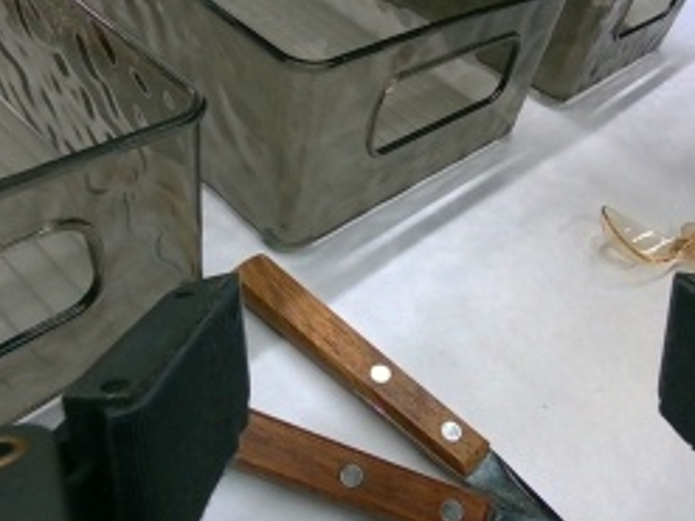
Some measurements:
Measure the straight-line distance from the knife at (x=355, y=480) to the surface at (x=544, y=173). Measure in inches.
7.2 inches

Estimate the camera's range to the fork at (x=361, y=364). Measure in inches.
7.2 inches

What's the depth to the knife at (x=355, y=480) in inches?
6.2 inches

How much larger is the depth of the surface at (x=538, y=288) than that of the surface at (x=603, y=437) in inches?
1.7 inches

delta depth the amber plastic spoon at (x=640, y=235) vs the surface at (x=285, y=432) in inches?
3.8 inches

